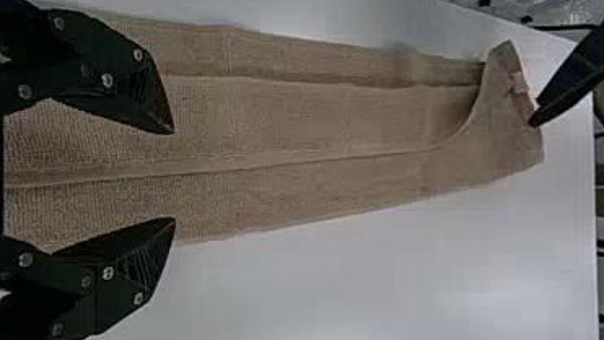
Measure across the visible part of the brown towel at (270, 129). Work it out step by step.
Actual size ≈ 14.8 cm
Edges: (265, 35), (276, 227)
Apparent size = sqrt((276 - 265)^2 + (227 - 35)^2) = 192 px
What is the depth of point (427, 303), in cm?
37.8
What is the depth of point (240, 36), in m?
0.260
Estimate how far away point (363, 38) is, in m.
0.332
